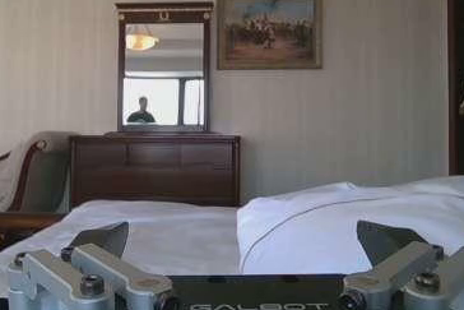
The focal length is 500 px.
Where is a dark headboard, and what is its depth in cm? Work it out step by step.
Pixel: (184, 167)
Opposite edges: (70, 170), (238, 169)
Size in pixels = √((238 − 70)² + (170 − 169)²) = 168 px
Actual size ≈ 112.8 cm
Distance = focal length × actual size ÷ size in pixels = 500 × 112.8 ÷ 168 = 335.7 cm
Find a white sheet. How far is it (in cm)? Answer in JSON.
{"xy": [176, 237], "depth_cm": 124.8}
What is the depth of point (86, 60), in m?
3.881
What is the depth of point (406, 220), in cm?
53.2
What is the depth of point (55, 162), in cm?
337.8
